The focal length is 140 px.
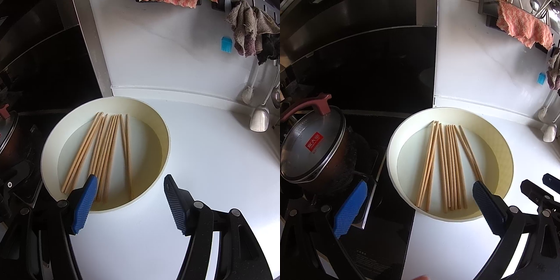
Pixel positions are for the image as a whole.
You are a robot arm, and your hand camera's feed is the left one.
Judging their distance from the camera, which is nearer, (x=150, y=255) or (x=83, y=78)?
(x=150, y=255)

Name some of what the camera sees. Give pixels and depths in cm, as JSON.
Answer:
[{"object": "round cream basin", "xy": [48, 150], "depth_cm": 27.0}]

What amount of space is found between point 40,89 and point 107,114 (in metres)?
0.31

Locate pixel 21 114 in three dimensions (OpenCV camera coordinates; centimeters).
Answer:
(-65.1, -15.6, 52.1)

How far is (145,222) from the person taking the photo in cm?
22.9

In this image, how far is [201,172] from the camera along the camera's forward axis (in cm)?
28.3

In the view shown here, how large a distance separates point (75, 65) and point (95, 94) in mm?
116

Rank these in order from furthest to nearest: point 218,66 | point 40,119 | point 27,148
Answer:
point 40,119
point 218,66
point 27,148

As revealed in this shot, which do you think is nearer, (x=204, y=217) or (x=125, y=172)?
(x=204, y=217)

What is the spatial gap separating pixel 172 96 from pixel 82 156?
329mm

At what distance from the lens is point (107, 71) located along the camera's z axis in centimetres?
39.8

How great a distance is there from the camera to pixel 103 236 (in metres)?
0.21

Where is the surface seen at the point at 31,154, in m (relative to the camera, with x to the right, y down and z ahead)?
(-0.299, 0.037, 0.283)

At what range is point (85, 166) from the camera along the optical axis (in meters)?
0.28

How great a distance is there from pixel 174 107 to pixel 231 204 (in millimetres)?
324

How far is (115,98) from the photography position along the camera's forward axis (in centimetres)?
33.8

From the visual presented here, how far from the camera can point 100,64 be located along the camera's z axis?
0.34 metres

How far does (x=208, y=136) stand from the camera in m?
0.34
